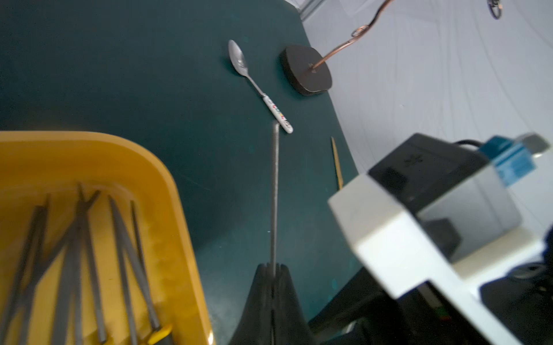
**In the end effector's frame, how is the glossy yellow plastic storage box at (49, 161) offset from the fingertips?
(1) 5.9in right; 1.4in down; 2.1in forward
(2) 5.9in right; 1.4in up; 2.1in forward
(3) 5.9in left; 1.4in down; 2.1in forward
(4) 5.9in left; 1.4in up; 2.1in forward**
4

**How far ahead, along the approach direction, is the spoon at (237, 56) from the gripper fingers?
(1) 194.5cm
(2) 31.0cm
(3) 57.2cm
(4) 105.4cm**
2

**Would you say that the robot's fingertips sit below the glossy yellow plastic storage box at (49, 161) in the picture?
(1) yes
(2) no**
1

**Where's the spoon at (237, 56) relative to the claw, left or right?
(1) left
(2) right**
1

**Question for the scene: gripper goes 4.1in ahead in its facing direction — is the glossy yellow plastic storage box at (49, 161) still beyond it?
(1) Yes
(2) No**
2

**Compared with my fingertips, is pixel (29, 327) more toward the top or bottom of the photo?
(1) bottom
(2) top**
1

